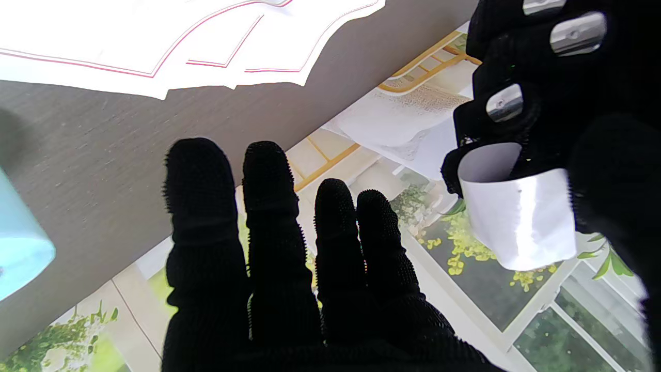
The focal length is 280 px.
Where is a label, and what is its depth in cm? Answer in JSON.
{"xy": [518, 217], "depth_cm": 8.4}
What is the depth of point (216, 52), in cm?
20.6
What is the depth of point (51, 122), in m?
0.164
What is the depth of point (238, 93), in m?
0.269
